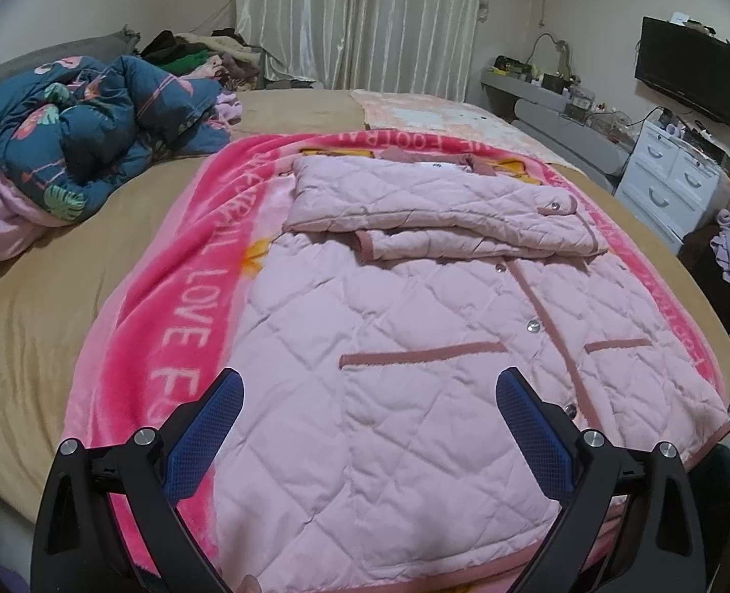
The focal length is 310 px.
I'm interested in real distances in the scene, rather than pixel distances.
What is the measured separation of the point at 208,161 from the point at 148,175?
21.5 cm

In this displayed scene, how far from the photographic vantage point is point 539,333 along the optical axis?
0.904 ft

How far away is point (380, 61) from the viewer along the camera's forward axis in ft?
7.061

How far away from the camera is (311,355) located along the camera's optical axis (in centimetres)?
24.1

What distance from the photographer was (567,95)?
1.670m

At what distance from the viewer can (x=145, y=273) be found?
0.321 metres

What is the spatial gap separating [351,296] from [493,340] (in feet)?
0.460

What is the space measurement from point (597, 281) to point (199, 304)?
523mm

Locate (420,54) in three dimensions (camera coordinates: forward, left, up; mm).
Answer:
(2131, -491, 2162)

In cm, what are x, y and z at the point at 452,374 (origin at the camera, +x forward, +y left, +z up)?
(22.9, -6.7, -6.0)

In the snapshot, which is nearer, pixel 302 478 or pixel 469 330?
pixel 302 478

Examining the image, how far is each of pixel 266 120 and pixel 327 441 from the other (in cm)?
105.3

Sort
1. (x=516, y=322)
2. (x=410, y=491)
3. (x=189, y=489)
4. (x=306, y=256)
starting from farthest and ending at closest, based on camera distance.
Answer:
(x=306, y=256)
(x=516, y=322)
(x=410, y=491)
(x=189, y=489)

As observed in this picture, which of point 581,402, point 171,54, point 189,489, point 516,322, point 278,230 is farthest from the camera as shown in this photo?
point 171,54

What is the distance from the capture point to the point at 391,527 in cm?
15.5

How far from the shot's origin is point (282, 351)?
0.787 feet

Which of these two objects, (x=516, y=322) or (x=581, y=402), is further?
(x=516, y=322)

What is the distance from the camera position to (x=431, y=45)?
2.065 m

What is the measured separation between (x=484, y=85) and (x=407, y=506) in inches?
131.35

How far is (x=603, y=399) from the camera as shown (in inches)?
8.46

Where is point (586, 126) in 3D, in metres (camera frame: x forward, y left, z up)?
(1.519, -1.552, 1.181)

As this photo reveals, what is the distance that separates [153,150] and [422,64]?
2.570 metres

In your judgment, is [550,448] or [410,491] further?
[410,491]
